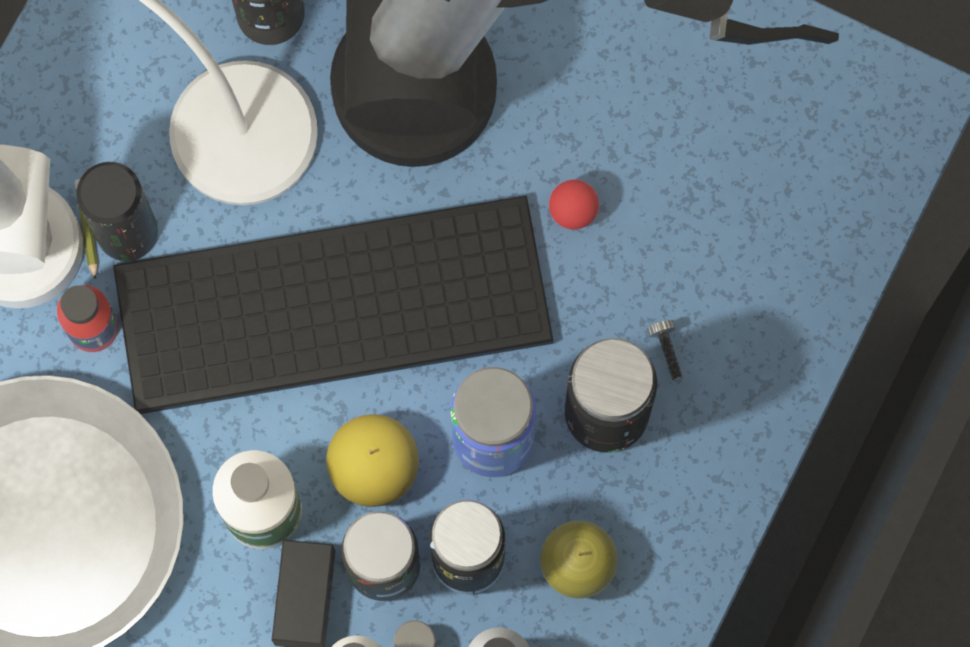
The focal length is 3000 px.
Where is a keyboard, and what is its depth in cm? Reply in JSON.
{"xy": [332, 304], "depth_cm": 254.2}
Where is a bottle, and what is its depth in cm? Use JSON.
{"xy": [87, 318], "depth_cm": 246.1}
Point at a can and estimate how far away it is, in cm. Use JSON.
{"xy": [117, 210], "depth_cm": 243.6}
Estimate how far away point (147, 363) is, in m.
2.528
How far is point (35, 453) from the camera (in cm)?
252.5
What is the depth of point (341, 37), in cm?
260.9
